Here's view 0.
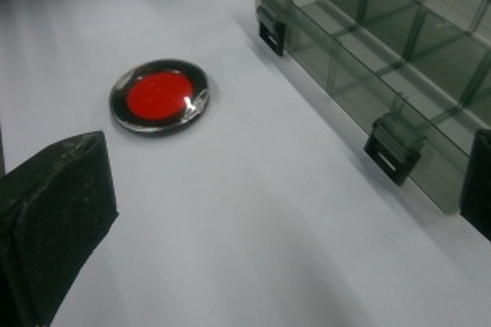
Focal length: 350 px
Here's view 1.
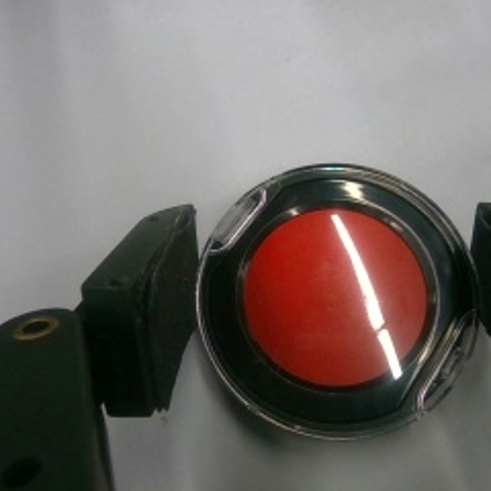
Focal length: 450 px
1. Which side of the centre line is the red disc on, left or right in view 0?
Left.
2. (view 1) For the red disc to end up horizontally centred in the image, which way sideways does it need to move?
Left.
